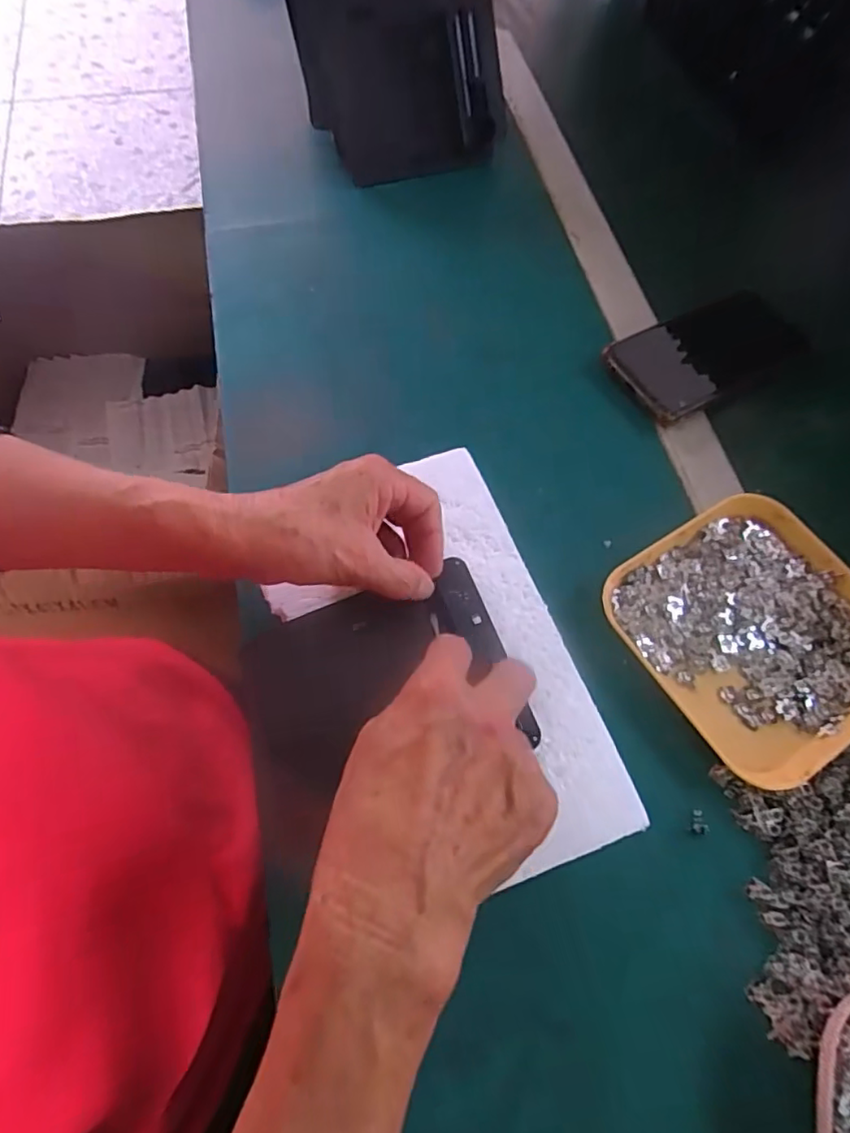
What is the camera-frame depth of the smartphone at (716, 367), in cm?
44.3
